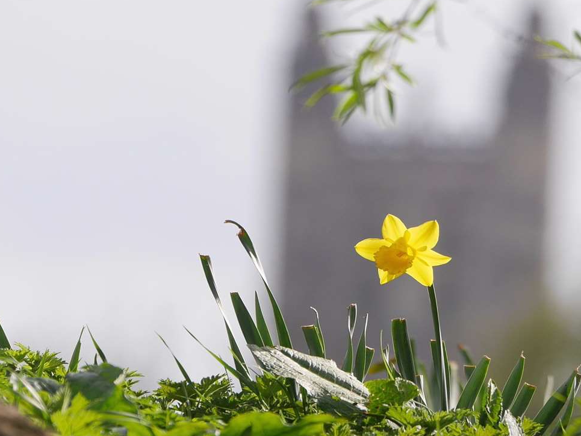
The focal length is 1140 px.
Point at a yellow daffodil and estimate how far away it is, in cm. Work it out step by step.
Pixel: (404, 251)
Endpoints: (354, 246), (449, 258)
Size in pixels = sqrt((449 - 354)^2 + (258 - 246)^2) = 96 px
Physical size ≈ 7.7 cm
Depth = focal length * physical size / size in pixels = 1140 * 7.7 / 96 = 91.4 cm
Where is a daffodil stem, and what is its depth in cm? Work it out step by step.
Pixel: (442, 359)
Endpoints: (432, 284), (445, 410)
Size in pixels = sqrt((445 - 432)^2 + (410 - 284)^2) = 127 px
Physical size ≈ 9.9 cm
Depth = focal length * physical size / size in pixels = 1140 * 9.9 / 127 = 88.9 cm
